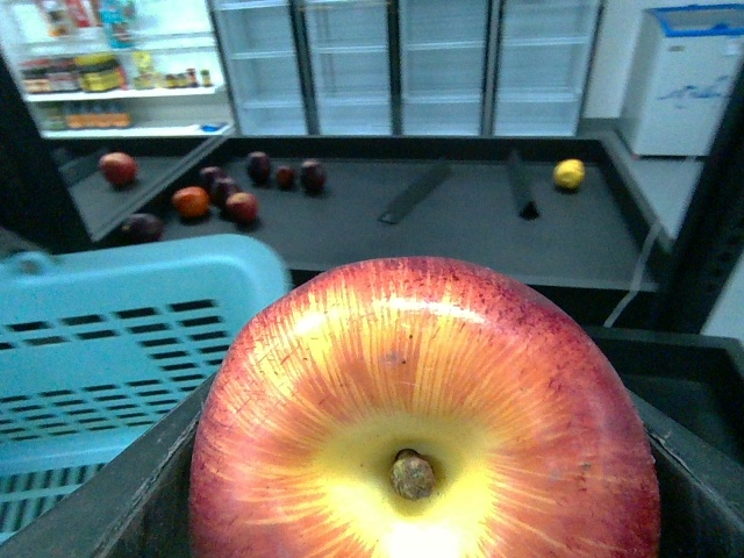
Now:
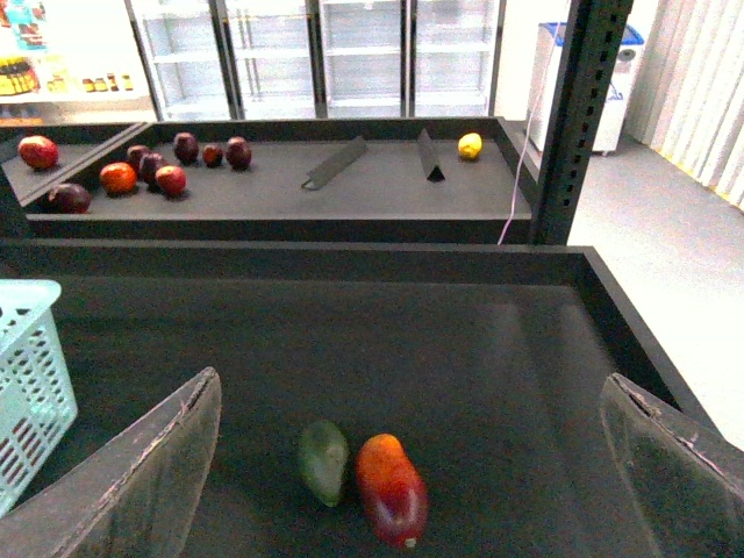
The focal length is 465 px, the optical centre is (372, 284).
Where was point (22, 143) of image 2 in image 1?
[104, 160]
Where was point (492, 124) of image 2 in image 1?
[594, 148]
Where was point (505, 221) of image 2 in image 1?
[625, 292]
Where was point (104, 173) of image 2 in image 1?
[177, 199]
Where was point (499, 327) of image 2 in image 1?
hidden
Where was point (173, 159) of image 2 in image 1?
[246, 179]
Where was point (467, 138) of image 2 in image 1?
[566, 165]
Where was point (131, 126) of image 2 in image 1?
[207, 140]
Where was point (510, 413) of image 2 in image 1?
out of view
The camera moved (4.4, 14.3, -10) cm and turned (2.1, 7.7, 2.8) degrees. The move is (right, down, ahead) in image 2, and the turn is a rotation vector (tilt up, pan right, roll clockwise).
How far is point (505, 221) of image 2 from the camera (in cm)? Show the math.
In image 1: (625, 292)
Lens distortion: small
Corrected for the turn = (625, 292) rotated by (-2.1, -7.7, -2.8) degrees = (550, 298)
Parallax in y = 298 − 221 = 77 px
Pixels from centre = 298 − 284 = 14 px
Depth = (focal length × move down − pixels from centre × move ahead) ÷ parallax = (465 × 14.3 − 14 × (-10)) ÷ 77 = (6649.5 − (-140)) ÷ 77 = 6789.5 ÷ 77 = 88.2 cm
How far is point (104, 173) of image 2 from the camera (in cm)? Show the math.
In image 1: (177, 199)
Lens distortion: small
Corrected for the turn = (177, 199) rotated by (-2.1, -7.7, -2.8) degrees = (96, 223)
Parallax in y = 223 − 173 = 50 px
Pixels from centre = 223 − 284 = -61 px
Depth = (focal length × move down − pixels from centre × move ahead) ÷ parallax = (465 × 14.3 − (-61) × (-10)) ÷ 50 = (6649.5 − 610) ÷ 50 = 6039.5 ÷ 50 = 120.8 cm
